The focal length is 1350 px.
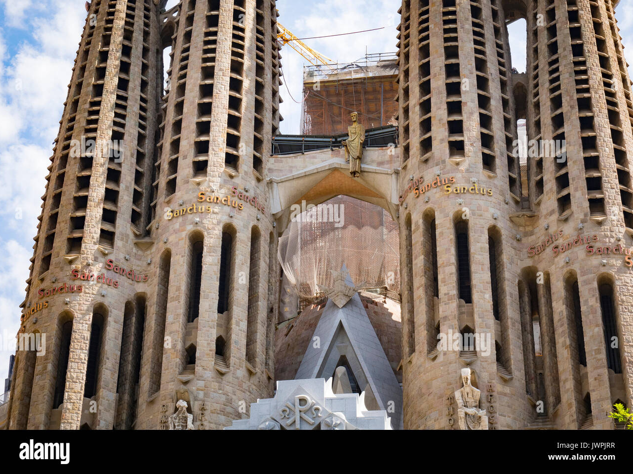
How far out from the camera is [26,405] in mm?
49725

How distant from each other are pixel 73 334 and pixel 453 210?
15231 millimetres

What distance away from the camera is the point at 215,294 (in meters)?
51.2

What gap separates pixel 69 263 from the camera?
52.1m

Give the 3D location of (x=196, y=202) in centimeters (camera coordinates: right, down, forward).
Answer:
(-477, -137, 5347)

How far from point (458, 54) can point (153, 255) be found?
15404 millimetres

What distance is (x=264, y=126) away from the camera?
5772 centimetres

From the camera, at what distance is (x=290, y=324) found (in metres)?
61.1

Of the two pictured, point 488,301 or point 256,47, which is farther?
point 256,47

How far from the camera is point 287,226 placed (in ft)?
197

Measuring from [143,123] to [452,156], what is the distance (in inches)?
537

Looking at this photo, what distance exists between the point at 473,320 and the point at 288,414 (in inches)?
388

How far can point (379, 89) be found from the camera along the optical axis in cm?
7250

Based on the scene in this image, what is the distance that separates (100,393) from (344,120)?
1115 inches

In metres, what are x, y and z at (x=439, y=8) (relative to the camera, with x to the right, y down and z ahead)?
(5.32, -9.94, 58.43)

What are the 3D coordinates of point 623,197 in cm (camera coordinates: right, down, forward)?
(1169, -152, 5134)

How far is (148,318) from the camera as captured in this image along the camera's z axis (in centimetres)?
5197

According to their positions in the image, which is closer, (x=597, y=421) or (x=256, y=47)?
(x=597, y=421)

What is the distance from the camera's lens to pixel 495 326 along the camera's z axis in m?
49.9

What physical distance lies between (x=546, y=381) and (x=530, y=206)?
8.10 meters
